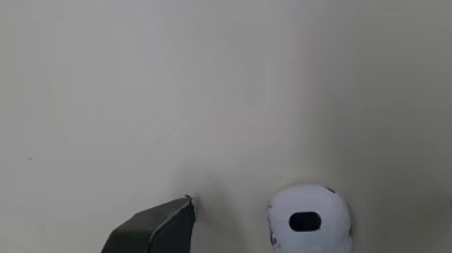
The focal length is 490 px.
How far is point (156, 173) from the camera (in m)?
0.101
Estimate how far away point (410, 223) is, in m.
0.100
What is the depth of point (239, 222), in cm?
10.2
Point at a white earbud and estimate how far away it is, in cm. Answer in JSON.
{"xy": [309, 216], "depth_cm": 9.8}
